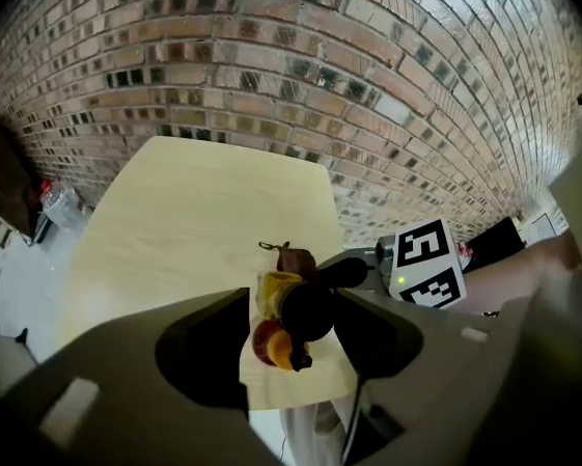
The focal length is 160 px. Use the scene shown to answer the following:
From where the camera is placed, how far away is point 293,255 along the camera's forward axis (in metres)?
0.224

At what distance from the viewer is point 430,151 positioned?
0.415m

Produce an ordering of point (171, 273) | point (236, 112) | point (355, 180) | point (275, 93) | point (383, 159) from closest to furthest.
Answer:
point (171, 273)
point (275, 93)
point (236, 112)
point (383, 159)
point (355, 180)

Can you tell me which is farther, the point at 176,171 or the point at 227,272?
the point at 176,171

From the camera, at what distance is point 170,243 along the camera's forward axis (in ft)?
0.852

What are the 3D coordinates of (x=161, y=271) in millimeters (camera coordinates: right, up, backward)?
(-232, -75, -233)

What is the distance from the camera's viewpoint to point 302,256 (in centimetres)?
22.2

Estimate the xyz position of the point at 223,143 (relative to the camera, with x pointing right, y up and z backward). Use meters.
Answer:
(-0.215, 0.280, -0.423)

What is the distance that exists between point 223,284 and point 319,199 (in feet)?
1.036

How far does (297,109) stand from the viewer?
33.9cm

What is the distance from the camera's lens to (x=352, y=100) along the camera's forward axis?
30.7 cm

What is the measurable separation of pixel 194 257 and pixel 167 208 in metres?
0.135

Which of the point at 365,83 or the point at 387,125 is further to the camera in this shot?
the point at 387,125

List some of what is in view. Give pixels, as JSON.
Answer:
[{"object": "red brick wall", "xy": [267, 58]}]

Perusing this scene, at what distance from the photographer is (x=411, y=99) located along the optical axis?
0.894ft

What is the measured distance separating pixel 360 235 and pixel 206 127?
1.022m

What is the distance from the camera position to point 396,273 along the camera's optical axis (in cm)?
13.3

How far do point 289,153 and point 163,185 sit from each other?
379mm
